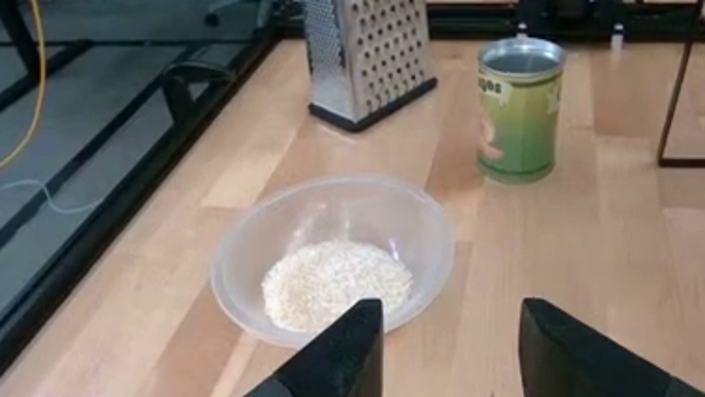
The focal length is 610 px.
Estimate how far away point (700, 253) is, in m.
0.425
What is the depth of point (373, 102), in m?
0.594
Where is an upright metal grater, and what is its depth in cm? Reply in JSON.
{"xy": [365, 23], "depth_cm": 55.2}
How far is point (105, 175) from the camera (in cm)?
217.7
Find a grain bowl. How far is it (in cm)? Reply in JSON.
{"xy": [335, 263], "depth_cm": 43.3}
